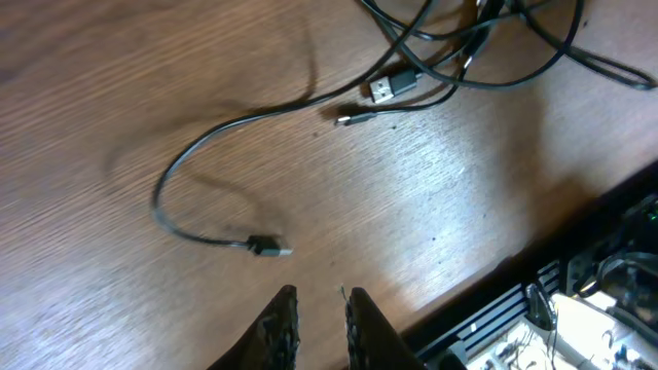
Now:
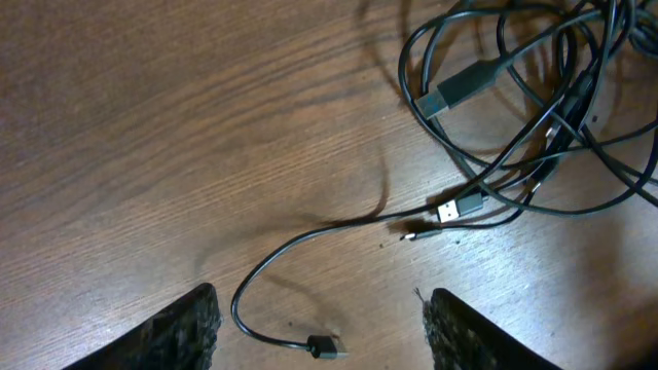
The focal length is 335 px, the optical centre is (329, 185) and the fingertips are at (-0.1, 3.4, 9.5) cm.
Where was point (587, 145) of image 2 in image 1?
[515, 10]
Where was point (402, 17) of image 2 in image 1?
out of view
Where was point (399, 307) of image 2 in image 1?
[341, 200]
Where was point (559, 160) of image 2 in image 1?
[490, 31]
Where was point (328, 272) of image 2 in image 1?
[262, 168]
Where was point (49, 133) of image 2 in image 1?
out of view
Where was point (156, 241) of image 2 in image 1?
[47, 142]
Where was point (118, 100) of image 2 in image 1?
out of view
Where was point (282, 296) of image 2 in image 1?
[215, 197]
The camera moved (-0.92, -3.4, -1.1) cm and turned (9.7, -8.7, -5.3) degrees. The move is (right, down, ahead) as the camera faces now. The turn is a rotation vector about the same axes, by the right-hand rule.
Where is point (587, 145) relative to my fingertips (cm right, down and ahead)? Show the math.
Match in image 1: (515, 10)
Lens distortion: small
With the camera's turn undone = (515, 10) rotated by (-9.7, 8.7, 5.3) degrees = (586, 83)
Parallax in y = 83 − 145 = -62 px
Pixels from centre = 83 − 185 = -102 px
Depth = (focal length × move down − pixels from centre × move ahead) / parallax = (335 × (-3.4) − (-102) × (-1.1)) / (-62) = (-1139 − 112.2) / (-62) = -1251.2 / (-62) = 20.2 cm
Right of the camera ≈ 15.8 cm
Down from the camera ≈ -2.4 cm
Offset = (right, down, depth) − fingertips = (15.8, -2.4, 20.2) − (-0.1, 3.4, 9.5) = (15.9, -5.8, 10.7) cm
Between the fingers? no
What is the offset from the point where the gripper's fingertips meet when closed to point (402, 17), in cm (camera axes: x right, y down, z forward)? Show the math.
Match in image 1: out of view, so can't triangulate
Estimated depth ≈ 17.4 cm
Right of the camera = (x − centre x) × depth / focal length = (402 − 329) × 17.4 / 335 = 3.8 cm
Down from the camera = (y − centre y) × depth / focal length = (17 − 185) × 17.4 / 335 = -8.7 cm
Offset = (right, down, depth) − fingertips = (3.8, -8.7, 17.4) − (-0.1, 3.4, 9.5) = (3.9, -12.1, 7.9) cm
Between the fingers? no
